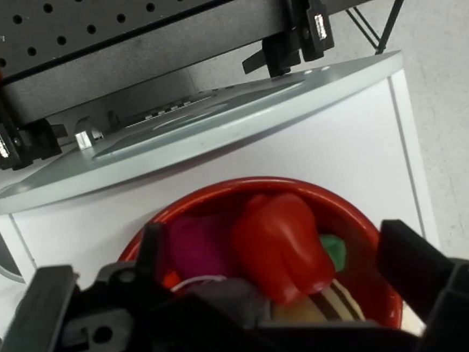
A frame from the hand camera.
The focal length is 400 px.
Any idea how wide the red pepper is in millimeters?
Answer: It measures about 39 mm.
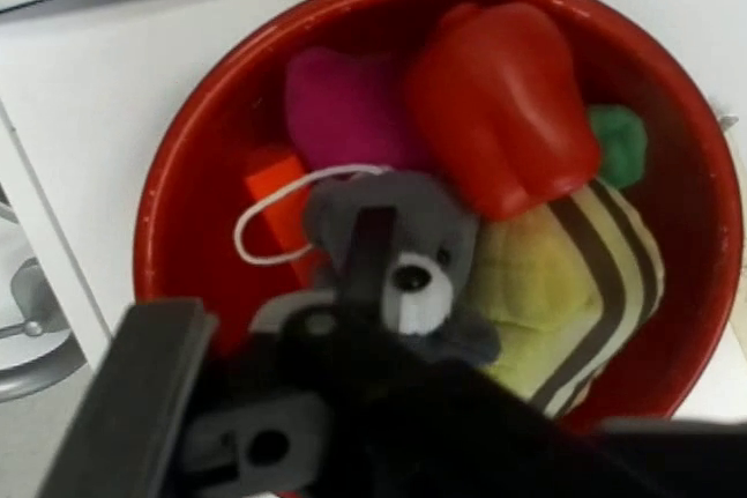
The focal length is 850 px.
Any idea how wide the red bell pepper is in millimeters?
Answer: It measures about 38 mm.
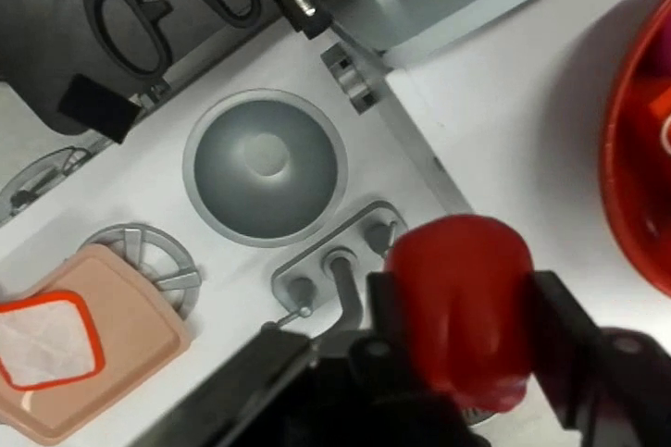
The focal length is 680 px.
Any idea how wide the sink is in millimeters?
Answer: It measures about 161 mm.
